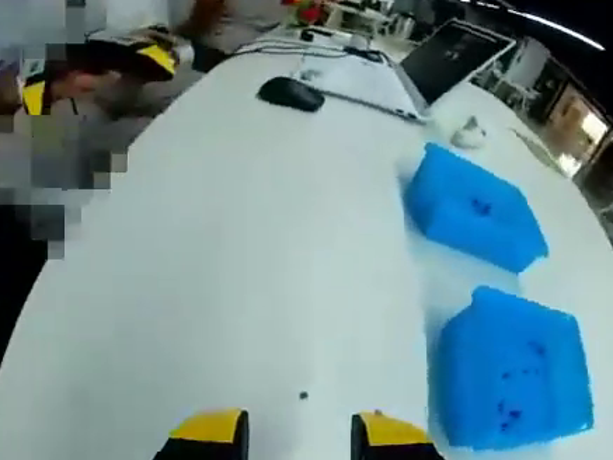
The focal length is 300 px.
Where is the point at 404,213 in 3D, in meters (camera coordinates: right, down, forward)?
(0.105, -0.019, 0.308)

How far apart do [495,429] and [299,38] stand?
100.6 cm

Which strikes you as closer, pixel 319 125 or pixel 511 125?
pixel 319 125

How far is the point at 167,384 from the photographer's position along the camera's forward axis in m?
0.15

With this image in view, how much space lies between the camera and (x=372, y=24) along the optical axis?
4062 millimetres

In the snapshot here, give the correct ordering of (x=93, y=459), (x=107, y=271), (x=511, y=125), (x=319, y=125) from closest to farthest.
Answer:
(x=93, y=459) → (x=107, y=271) → (x=319, y=125) → (x=511, y=125)

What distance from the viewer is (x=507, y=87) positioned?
11.626 feet

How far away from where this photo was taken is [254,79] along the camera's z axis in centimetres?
47.7

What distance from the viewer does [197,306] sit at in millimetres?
190

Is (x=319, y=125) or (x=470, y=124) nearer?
(x=319, y=125)

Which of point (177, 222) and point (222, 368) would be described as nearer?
point (222, 368)

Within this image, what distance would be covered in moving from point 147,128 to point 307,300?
0.29 m

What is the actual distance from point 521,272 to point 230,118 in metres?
0.42

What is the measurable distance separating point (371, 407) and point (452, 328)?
9.4 centimetres

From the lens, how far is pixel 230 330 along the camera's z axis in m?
0.18

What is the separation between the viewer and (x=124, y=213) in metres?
0.23

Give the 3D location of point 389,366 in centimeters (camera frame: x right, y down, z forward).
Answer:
(6.0, 9.6, 19.1)

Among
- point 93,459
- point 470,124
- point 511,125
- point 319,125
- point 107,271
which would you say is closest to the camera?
point 93,459

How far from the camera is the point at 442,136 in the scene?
50.1cm

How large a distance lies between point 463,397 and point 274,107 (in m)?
0.41

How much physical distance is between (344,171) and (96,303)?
0.28m

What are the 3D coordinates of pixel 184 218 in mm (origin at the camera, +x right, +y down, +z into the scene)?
(-103, -12, 239)

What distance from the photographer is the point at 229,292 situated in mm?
203
